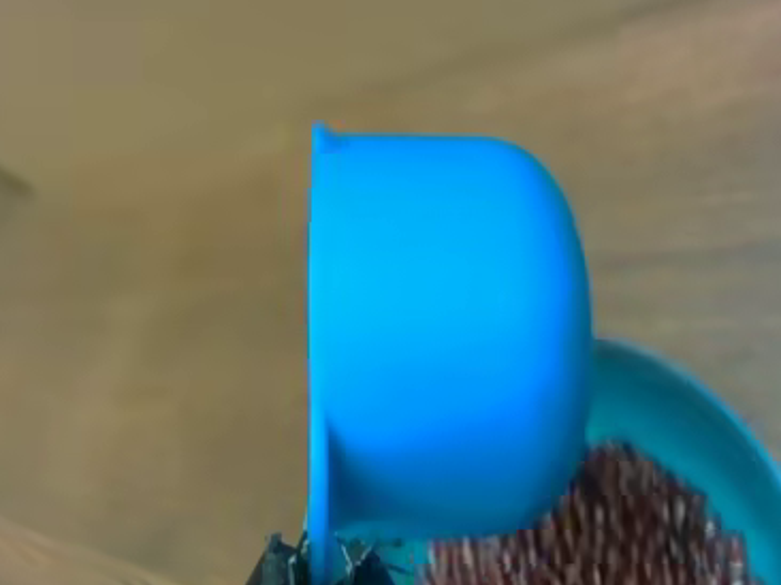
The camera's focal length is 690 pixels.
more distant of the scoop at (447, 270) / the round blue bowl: The round blue bowl
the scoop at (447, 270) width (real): 45 mm
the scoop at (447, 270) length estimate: 72 mm
